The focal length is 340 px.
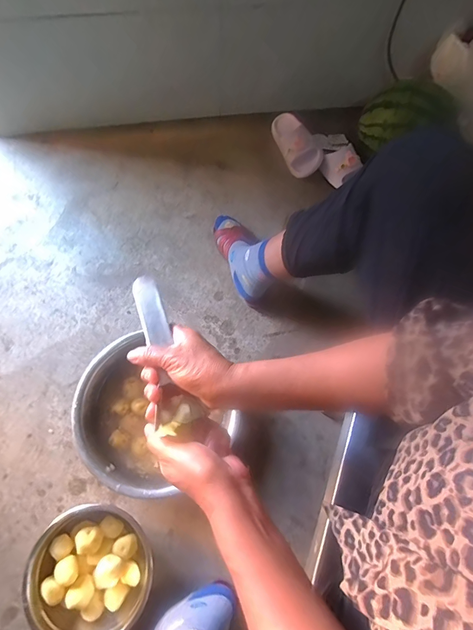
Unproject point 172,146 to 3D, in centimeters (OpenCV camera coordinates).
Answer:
(-17.4, -45.6, 91.7)

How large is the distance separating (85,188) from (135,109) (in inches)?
10.82

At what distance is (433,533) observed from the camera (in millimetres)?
225

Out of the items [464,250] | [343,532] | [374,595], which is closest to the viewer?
[374,595]

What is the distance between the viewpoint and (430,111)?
795 mm

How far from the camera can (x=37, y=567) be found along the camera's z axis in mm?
537

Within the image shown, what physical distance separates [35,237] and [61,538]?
649 mm

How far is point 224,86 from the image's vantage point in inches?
43.19

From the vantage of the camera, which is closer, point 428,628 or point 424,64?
point 428,628

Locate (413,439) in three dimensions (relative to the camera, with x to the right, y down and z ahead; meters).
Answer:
(0.157, 0.111, 0.300)

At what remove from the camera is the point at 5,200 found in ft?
2.801

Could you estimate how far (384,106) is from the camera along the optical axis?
2.633 feet

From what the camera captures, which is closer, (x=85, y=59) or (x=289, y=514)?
(x=289, y=514)

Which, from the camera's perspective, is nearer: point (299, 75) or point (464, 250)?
point (464, 250)

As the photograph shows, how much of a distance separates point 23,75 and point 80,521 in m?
1.007

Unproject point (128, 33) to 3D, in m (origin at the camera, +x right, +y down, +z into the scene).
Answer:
(-0.255, -0.663, 0.799)

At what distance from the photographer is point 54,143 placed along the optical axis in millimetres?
938

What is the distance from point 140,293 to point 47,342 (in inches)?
16.68

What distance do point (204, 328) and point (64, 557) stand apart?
47.1 centimetres

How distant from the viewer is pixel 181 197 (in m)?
0.874

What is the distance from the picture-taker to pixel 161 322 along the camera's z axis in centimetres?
41.2

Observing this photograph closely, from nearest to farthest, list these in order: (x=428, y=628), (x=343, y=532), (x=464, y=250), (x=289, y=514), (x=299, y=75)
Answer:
(x=428, y=628) → (x=343, y=532) → (x=464, y=250) → (x=289, y=514) → (x=299, y=75)

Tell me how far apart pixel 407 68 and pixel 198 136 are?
57.7cm
